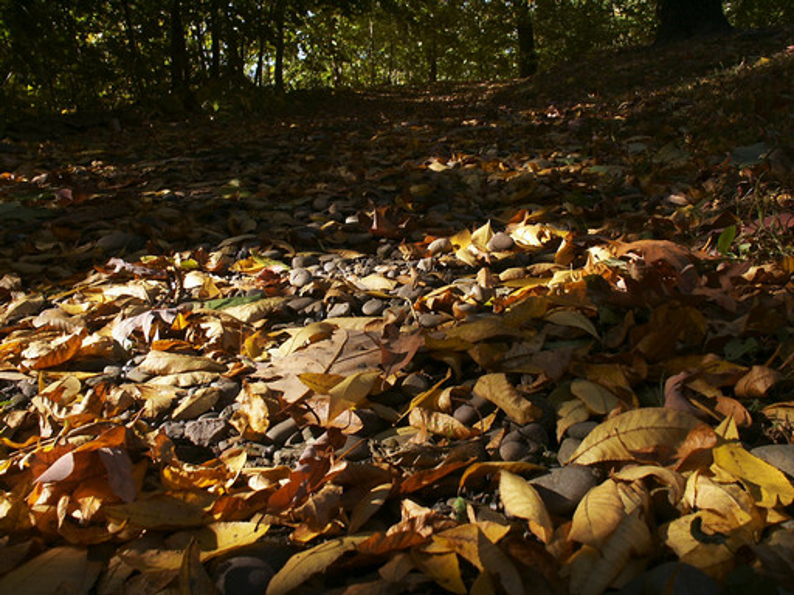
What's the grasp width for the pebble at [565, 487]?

33 millimeters

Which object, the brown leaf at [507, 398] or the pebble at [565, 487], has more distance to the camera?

The brown leaf

